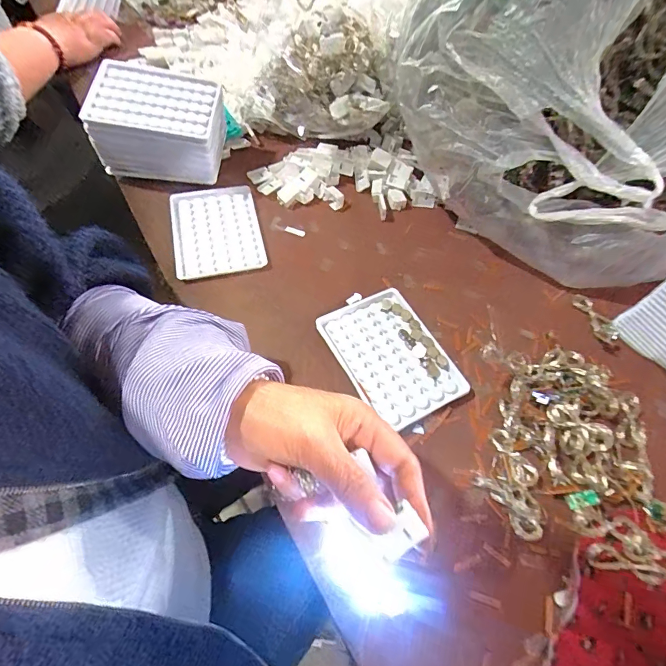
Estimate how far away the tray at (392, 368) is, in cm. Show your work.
Opposite edges: (352, 301), (427, 416)
Actual size ~ 13.1 cm
Apparent size = sqrt((427 - 352)**2 + (416 - 301)**2) = 137 px
Focal length ~ 410 px
Depth = focal length * actual size / apparent size = 410 * 13.1 / 137 = 39.2 cm
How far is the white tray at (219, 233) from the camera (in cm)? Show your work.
Opposite edges: (172, 240), (259, 225)
Actual size ~ 10.2 cm
Apparent size = sqrt((259 - 172)**2 + (240 - 225)**2) = 88 px
Depth = focal length * actual size / apparent size = 410 * 10.2 / 88 = 47.5 cm
